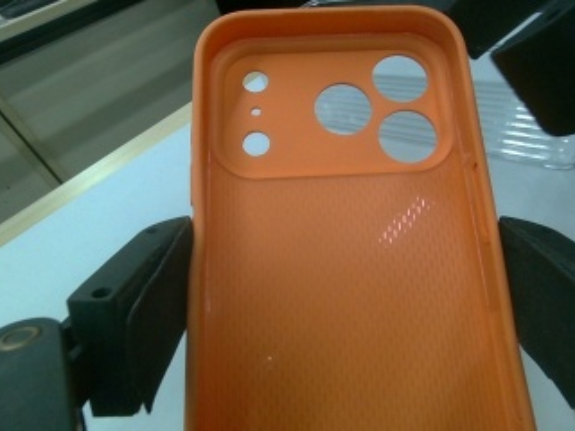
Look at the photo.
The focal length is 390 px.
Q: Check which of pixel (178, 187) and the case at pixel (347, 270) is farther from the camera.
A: Looks like pixel (178, 187).
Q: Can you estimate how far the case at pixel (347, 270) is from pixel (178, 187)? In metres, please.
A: Best guess: 0.27 metres.
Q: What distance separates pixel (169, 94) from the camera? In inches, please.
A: Close to 62 inches.
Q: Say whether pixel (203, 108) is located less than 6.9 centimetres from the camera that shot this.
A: Nope.
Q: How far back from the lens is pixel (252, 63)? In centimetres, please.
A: Maybe 10 centimetres.
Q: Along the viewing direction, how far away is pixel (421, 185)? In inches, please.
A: The depth is 4 inches.
